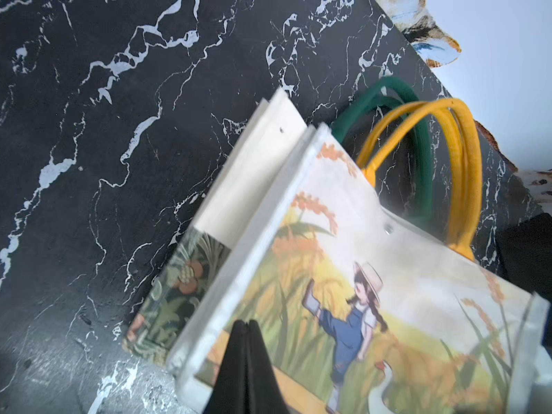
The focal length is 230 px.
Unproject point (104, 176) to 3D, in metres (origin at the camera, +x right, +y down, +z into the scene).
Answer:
(-0.136, -0.023, 0.167)

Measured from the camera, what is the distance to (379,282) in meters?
0.248

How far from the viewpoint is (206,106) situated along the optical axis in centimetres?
21.2

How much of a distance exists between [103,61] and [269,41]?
166 millimetres

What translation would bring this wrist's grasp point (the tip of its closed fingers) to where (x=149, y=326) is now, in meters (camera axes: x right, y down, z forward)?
(-0.089, 0.041, 0.079)

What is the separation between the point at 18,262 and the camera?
13.9 centimetres

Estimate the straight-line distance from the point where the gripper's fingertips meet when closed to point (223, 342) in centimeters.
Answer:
6.5

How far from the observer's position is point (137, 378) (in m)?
0.175

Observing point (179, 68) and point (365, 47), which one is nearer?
point (179, 68)

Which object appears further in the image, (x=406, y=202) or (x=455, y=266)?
(x=406, y=202)

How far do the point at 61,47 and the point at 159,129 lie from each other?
8.8 centimetres

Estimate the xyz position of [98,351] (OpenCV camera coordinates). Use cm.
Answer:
(-13.5, 10.3, 16.2)

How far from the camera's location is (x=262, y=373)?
6.7 centimetres

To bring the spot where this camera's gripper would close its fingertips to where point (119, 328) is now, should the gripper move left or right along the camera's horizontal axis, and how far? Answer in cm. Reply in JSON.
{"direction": "left", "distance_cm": 11.1}

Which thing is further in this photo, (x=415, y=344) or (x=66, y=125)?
(x=415, y=344)

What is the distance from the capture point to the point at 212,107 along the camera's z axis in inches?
8.46

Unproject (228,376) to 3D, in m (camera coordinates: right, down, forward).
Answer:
(-0.014, 0.044, 0.064)

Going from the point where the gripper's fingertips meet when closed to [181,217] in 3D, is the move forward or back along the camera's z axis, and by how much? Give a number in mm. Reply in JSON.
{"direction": "forward", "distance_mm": 101}

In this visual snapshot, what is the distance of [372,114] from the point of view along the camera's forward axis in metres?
0.329

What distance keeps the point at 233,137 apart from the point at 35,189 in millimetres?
161

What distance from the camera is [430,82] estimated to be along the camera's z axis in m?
0.404

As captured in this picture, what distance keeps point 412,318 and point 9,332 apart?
334 millimetres

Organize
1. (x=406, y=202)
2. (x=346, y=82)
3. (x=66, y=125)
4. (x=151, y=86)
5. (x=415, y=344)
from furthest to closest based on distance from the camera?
(x=406, y=202) > (x=346, y=82) > (x=415, y=344) > (x=151, y=86) > (x=66, y=125)

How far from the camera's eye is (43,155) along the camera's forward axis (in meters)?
0.148

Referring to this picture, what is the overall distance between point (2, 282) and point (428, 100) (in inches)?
21.34

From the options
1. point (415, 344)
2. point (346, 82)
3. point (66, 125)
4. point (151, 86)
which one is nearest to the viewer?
point (66, 125)

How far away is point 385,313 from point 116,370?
0.799 ft
